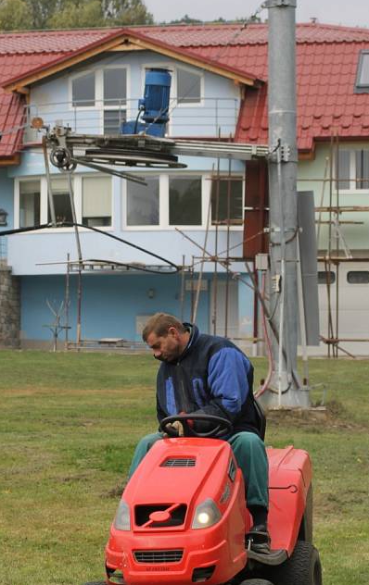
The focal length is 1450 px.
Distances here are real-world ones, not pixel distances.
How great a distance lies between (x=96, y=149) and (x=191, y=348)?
10.6m

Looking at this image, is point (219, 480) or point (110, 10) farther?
point (110, 10)

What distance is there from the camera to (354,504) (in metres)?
12.6

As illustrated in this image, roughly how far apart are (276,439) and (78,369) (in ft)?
34.8

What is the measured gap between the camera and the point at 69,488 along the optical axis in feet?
43.3

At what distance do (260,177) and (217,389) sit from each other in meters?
30.7

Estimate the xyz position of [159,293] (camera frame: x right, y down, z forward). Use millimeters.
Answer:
(-703, 40, 41589)

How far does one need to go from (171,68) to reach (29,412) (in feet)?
72.5

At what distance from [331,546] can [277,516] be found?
2773 millimetres

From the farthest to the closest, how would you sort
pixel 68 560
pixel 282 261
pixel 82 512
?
pixel 282 261, pixel 82 512, pixel 68 560

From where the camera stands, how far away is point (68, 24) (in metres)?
69.1

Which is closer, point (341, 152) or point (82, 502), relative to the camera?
point (82, 502)

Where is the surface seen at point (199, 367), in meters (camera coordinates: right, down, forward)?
(0.08, 0.42, 7.99)

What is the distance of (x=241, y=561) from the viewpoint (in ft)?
24.1

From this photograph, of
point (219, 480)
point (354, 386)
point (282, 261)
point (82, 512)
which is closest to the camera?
point (219, 480)

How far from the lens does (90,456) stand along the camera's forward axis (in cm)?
1476

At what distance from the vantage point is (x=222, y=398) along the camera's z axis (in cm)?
786

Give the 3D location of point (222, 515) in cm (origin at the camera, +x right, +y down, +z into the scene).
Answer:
(19, 110, 718)

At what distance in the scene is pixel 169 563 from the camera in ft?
22.9

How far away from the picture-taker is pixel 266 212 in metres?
38.3

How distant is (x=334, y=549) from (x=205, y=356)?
124 inches

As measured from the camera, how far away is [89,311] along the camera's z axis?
41911mm

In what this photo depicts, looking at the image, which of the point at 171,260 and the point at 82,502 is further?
the point at 171,260
